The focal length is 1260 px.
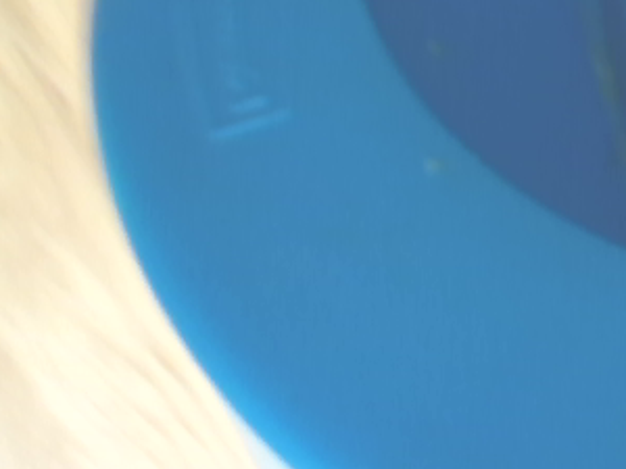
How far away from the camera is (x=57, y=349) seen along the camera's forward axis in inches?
15.13

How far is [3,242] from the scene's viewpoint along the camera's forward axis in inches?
14.52

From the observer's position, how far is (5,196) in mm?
364

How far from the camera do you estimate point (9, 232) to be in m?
0.368

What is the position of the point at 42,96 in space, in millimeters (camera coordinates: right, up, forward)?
(-72, 37, 353)

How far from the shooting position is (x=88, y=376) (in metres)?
0.389

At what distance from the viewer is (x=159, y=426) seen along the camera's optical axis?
398 millimetres

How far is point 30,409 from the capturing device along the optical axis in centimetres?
39.2

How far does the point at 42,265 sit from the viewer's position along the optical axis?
0.373 m

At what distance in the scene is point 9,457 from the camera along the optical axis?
398 millimetres
